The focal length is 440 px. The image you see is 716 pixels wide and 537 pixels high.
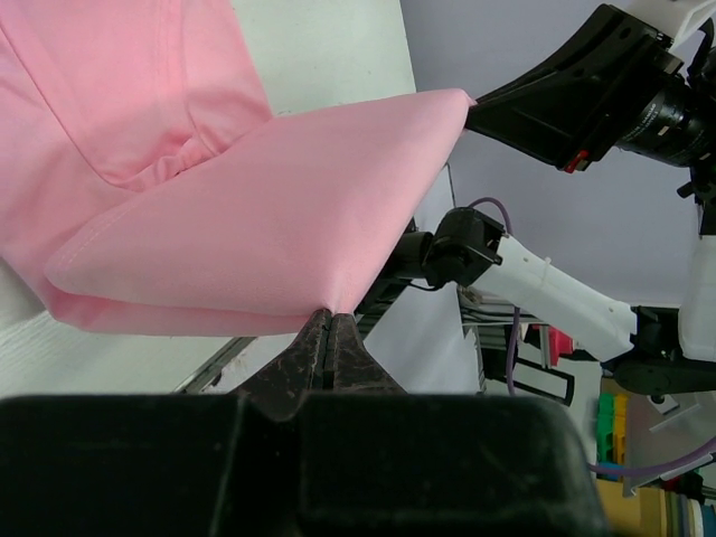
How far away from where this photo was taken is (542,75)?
1.025 ft

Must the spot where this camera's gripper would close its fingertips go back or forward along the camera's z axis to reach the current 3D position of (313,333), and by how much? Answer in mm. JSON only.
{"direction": "back", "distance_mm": 32}

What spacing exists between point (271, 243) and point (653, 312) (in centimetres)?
54.1

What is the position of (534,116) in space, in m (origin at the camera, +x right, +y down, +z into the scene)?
(0.135, -0.114, 0.319)

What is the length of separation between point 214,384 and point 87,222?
0.164m

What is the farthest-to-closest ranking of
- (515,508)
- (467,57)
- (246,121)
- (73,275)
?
(467,57)
(246,121)
(73,275)
(515,508)

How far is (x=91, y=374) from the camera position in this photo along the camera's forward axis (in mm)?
271

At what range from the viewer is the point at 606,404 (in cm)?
278.6

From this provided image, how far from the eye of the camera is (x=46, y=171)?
24.9 cm

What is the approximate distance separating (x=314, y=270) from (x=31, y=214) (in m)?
0.188

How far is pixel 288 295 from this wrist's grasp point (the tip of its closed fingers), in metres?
0.020

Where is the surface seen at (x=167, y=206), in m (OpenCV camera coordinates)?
(-0.093, -0.034, 0.222)

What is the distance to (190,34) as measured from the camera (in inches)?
13.03

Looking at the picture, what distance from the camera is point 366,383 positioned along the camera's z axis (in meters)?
0.085

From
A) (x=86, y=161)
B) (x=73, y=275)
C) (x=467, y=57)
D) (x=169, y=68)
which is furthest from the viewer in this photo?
(x=467, y=57)

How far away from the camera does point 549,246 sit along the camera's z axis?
2.611ft

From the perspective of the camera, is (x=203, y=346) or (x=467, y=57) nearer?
(x=203, y=346)

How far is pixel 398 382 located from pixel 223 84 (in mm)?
473

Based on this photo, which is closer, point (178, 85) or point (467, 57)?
point (178, 85)

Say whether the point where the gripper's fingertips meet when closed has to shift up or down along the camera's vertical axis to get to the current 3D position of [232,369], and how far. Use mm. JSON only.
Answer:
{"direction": "down", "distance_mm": 64}

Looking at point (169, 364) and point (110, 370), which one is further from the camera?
point (169, 364)

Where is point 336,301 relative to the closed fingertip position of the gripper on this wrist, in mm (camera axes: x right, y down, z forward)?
(1, -7, 2)

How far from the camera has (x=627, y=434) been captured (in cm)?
91.2

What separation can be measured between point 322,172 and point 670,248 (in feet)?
2.394

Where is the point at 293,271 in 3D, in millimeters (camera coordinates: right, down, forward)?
(-20, -1, 161)

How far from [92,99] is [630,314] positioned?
0.579 m

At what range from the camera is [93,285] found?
0.690 feet
